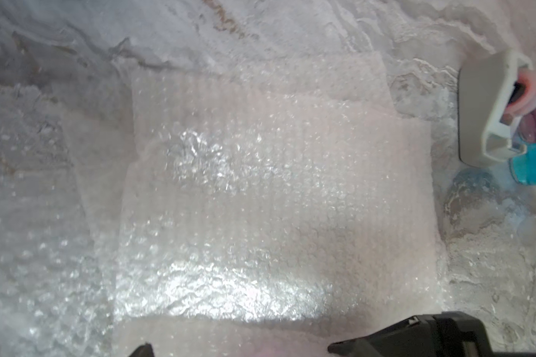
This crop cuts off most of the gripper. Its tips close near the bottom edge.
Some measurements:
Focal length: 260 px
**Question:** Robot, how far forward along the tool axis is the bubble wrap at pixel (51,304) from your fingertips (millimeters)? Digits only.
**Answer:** 60

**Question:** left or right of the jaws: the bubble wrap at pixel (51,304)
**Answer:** left

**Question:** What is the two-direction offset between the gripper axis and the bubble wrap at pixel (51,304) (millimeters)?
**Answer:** left: 131 / down: 40

